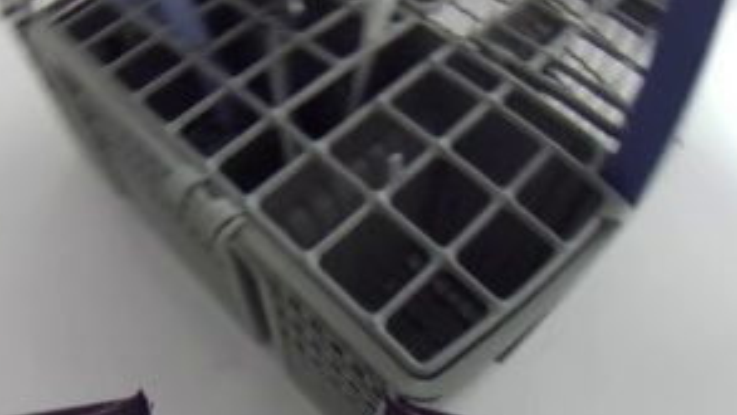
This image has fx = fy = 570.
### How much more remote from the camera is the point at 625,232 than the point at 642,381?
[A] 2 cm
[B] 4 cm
[B] 4 cm

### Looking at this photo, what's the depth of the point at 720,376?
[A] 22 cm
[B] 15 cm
[A] 22 cm

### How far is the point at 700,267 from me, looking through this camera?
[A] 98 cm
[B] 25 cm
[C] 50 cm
[B] 25 cm

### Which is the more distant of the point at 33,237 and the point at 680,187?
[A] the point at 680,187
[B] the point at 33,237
[A] the point at 680,187

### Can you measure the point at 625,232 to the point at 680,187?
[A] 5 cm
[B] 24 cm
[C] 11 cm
[A] 5 cm

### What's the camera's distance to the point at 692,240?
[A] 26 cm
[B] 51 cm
[A] 26 cm

